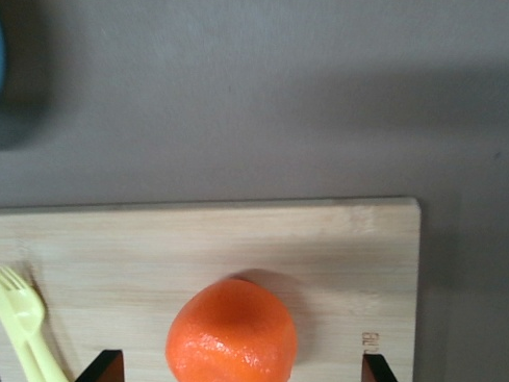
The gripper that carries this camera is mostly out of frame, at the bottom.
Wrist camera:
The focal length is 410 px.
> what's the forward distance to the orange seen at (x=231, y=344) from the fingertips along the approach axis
1.7 in
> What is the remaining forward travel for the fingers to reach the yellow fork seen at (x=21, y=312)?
4.9 in
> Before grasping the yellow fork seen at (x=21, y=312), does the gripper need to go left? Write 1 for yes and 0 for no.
1
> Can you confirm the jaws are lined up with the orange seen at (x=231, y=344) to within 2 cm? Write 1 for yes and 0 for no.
1
